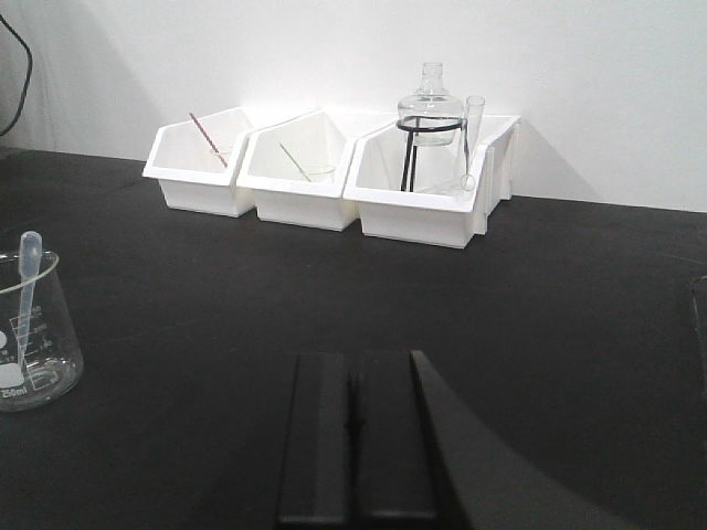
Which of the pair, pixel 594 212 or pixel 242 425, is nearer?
pixel 242 425

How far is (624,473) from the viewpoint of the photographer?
0.32 meters

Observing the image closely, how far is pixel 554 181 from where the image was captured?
2.438 ft

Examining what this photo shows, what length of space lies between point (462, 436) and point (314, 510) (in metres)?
0.03

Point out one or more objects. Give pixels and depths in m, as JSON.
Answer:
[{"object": "pipette", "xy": [27, 289], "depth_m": 0.364}]

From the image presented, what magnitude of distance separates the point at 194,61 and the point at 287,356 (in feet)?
2.19

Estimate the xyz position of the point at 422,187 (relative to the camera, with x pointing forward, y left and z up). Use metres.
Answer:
(0.655, -0.082, 0.073)

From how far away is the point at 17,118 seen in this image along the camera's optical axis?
1131mm

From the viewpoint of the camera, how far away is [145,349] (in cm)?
45.9

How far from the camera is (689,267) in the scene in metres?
0.55

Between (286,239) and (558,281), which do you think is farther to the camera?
(286,239)

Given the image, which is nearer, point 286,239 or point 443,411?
point 443,411

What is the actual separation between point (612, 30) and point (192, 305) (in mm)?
570

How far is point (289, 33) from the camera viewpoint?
83.1 cm

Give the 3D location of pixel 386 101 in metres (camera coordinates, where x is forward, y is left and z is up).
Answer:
(0.806, -0.047, 0.218)

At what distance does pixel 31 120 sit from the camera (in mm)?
1170

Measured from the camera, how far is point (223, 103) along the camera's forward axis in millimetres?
936

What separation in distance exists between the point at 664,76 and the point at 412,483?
70.6 centimetres
